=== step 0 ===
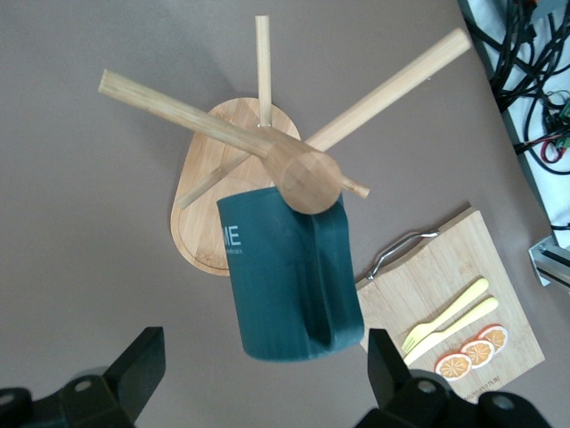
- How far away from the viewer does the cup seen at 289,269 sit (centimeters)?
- 18.0 centimeters
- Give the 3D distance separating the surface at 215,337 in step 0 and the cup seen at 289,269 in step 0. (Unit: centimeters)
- 34.3 centimeters
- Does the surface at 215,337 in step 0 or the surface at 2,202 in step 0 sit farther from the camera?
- The surface at 215,337 in step 0
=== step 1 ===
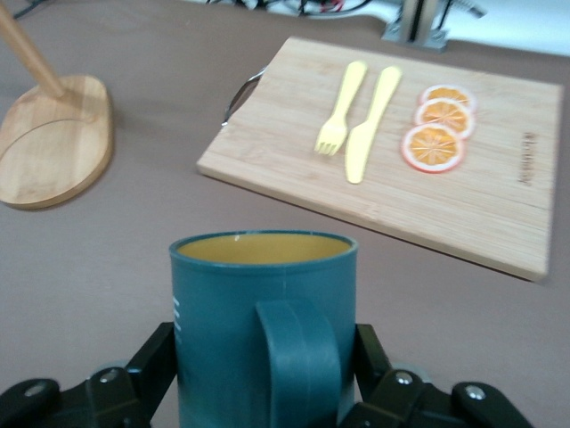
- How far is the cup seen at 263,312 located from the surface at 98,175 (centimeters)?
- 35.4 centimeters
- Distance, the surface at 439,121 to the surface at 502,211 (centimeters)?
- 11.2 centimeters
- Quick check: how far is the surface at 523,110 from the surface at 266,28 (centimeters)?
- 36.4 centimeters
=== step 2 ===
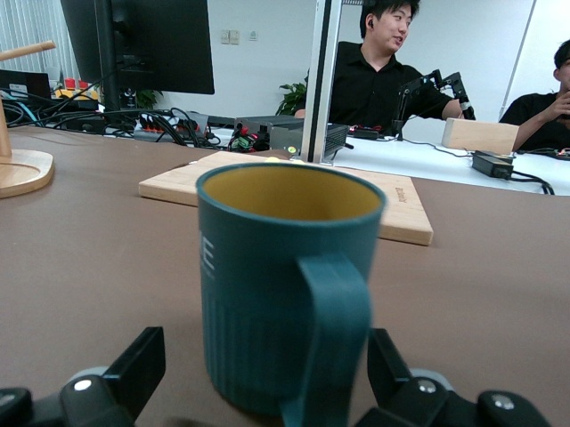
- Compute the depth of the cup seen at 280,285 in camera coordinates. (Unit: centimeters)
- 11.9 centimeters
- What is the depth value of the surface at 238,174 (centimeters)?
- 17.1 centimeters
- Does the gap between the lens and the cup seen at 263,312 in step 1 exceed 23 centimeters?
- No
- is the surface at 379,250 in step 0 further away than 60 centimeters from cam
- No
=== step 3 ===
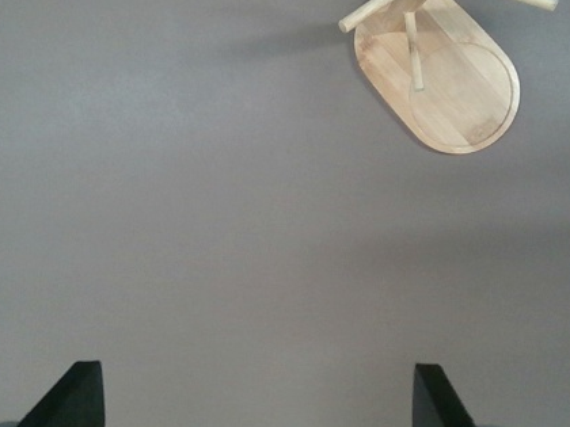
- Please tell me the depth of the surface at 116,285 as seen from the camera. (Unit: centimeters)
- 68.0 centimeters
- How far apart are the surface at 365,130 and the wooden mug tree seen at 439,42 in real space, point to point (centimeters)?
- 13.1 centimeters
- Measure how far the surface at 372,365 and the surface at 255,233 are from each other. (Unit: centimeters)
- 22.6 centimeters
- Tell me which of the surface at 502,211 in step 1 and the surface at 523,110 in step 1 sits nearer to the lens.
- The surface at 502,211 in step 1
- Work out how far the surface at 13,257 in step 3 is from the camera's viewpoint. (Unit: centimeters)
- 68.1 centimeters
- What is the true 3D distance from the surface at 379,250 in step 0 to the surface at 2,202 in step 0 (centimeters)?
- 45.9 centimeters
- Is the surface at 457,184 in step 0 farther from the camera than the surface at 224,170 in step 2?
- Yes
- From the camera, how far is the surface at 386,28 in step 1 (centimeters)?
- 48.0 centimeters
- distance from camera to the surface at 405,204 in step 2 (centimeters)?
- 40.9 centimeters
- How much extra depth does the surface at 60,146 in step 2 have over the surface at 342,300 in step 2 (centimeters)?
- 52.2 centimeters
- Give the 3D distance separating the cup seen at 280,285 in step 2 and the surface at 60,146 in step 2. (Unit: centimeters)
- 66.8 centimeters
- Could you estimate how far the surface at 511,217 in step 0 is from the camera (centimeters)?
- 49.7 centimeters
